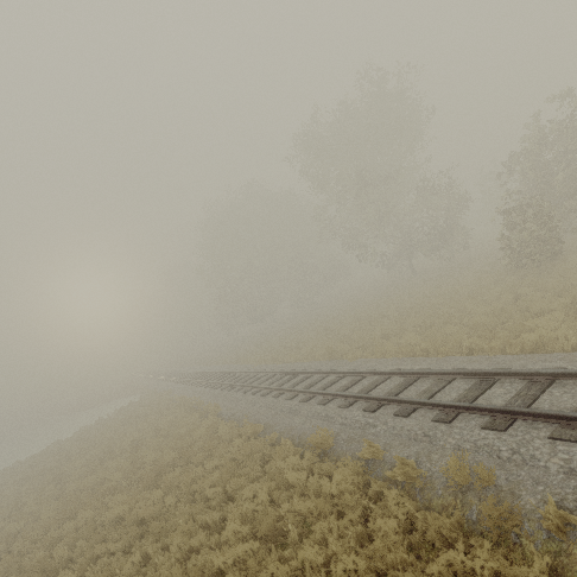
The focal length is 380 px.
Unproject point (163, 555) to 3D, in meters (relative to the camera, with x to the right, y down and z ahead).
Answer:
(-2.99, 6.37, 8.48)

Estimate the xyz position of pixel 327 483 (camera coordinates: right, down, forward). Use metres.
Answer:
(0.80, 4.13, 7.69)

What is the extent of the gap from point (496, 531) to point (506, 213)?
18058 millimetres

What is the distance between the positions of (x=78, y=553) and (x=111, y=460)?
27.2 feet

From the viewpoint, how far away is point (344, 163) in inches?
1305

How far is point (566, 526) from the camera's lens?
475 cm

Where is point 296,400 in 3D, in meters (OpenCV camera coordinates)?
(0.27, 4.26, 13.95)

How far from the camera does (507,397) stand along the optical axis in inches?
316

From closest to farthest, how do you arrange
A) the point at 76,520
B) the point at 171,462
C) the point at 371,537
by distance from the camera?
the point at 371,537 → the point at 76,520 → the point at 171,462

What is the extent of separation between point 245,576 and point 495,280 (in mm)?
19822

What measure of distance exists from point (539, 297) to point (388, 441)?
385 inches

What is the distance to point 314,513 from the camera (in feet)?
23.3

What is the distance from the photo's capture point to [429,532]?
18.8ft

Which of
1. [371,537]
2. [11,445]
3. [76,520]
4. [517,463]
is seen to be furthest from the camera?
[11,445]

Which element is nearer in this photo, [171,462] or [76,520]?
[76,520]

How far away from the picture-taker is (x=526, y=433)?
6572 millimetres

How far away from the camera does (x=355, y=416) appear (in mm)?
10401

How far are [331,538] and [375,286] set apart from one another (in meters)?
34.9

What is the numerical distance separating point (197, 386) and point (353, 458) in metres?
20.3

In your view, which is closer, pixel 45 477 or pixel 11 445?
pixel 45 477

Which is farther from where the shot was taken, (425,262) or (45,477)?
(425,262)

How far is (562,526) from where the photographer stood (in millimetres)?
4705
